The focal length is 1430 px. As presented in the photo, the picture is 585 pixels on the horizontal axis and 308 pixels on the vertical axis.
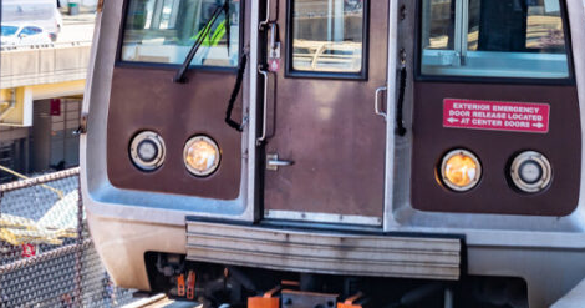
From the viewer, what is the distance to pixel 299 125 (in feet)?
22.6

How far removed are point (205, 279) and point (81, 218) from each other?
2.66m

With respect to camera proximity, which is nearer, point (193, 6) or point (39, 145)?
point (193, 6)

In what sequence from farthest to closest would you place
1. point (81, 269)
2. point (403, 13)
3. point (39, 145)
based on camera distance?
1. point (39, 145)
2. point (81, 269)
3. point (403, 13)

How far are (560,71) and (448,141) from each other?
63cm

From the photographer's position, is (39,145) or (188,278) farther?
(39,145)

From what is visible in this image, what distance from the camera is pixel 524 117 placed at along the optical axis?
685cm

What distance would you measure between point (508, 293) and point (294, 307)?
42.0 inches

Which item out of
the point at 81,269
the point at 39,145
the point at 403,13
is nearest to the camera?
the point at 403,13

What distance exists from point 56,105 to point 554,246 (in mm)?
47012

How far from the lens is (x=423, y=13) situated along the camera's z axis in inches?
270

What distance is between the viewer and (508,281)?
23.2 feet

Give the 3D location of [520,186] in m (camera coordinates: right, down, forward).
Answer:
(1.10, 0.15, 6.91)

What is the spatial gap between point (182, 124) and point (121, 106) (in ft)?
1.17

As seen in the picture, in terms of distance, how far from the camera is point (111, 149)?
7.38 meters

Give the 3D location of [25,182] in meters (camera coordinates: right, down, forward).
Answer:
(-1.67, 0.18, 8.94)

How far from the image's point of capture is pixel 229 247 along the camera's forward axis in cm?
686

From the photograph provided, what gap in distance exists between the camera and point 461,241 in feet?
22.2

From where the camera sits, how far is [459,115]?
6.88 metres

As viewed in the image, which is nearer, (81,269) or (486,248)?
(486,248)

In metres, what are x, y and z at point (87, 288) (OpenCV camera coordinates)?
(-1.44, 0.94, 10.04)

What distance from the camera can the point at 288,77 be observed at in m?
6.88

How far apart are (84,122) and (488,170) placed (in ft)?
6.83
